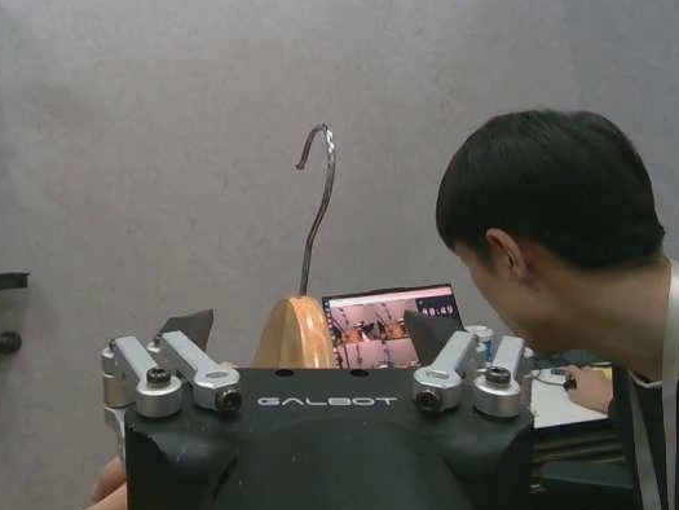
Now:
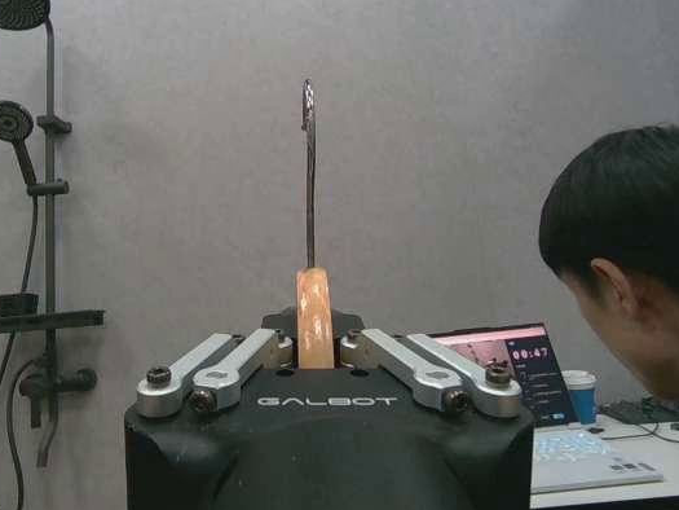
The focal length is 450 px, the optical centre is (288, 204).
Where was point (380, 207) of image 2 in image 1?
[307, 174]
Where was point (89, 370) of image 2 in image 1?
[13, 333]
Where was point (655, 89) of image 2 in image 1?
[559, 71]
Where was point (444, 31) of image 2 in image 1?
[373, 4]
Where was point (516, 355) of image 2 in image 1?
[425, 312]
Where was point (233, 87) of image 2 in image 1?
[163, 49]
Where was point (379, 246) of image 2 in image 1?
[304, 211]
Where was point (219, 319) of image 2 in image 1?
[148, 281]
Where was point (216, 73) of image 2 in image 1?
[146, 34]
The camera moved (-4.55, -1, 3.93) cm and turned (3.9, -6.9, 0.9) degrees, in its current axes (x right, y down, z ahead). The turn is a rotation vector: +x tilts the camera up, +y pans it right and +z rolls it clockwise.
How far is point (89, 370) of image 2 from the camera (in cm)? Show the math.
Match in image 1: (13, 333)
Lens distortion: small
Corrected for the turn = (13, 333) rotated by (-3.9, 6.9, -0.9) degrees = (80, 361)
Disparity in x = 80 - 89 = -9 px, too small to triangulate
Estimated depth ≈ 114.3 cm
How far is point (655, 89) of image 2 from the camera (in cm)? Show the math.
Match in image 1: (559, 71)
Lens distortion: too large to triangulate
Estimated depth ≈ 127.1 cm
